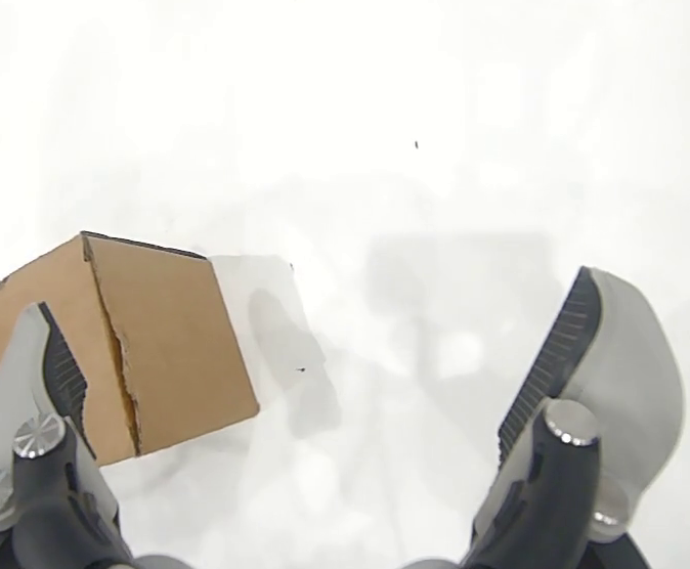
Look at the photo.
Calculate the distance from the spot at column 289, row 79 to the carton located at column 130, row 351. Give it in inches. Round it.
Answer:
I get 6 inches.
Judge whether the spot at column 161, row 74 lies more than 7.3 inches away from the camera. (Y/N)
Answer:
Y
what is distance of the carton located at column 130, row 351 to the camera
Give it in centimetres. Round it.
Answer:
Close to 17 centimetres.
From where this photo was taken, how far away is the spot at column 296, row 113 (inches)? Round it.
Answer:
Maybe 9 inches.
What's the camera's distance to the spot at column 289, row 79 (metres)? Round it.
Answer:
It's roughly 0.24 metres from the lens.
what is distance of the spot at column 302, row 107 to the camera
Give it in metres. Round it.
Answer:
The depth is 0.23 metres.
